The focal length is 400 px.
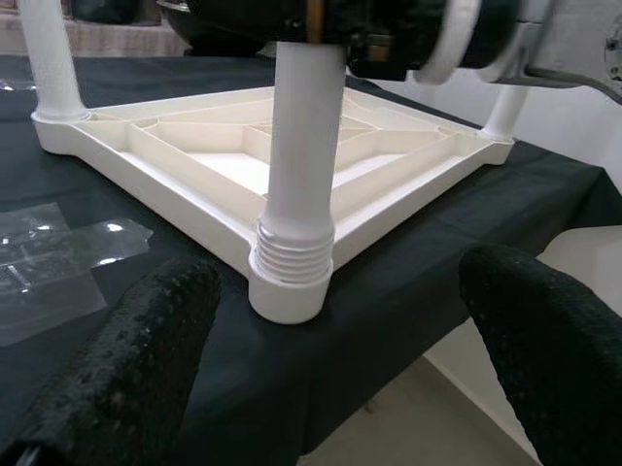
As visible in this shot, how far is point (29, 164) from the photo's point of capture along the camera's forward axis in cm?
36.8

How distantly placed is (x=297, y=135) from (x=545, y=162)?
57.1 cm

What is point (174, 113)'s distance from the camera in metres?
0.425

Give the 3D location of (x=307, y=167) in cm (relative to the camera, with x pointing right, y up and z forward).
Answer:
(-0.2, 3.0, 19.6)

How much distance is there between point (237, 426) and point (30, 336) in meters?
0.123

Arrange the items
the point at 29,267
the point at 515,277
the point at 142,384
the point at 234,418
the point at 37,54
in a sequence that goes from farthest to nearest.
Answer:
1. the point at 37,54
2. the point at 29,267
3. the point at 234,418
4. the point at 515,277
5. the point at 142,384

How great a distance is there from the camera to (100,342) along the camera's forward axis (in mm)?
62

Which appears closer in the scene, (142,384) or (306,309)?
(142,384)

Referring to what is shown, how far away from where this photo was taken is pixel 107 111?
404 millimetres

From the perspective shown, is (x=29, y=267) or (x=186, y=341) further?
(x=29, y=267)

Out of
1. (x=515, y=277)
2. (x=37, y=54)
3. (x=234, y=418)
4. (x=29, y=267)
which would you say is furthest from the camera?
(x=37, y=54)

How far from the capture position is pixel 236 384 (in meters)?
0.204

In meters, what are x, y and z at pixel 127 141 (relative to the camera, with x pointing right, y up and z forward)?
(-0.184, 0.088, 0.396)

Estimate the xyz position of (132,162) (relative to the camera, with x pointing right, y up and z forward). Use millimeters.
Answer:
(-148, 55, 328)

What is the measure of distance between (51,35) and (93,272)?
0.235m

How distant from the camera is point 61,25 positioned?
0.354 metres

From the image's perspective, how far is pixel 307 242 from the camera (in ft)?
0.705

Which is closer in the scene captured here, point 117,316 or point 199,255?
point 117,316

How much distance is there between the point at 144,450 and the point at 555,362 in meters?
0.070

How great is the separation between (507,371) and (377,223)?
0.235 m

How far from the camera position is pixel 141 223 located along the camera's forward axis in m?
0.311

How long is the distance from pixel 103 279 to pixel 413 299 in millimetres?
212

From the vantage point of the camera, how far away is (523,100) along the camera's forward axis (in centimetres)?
55.4
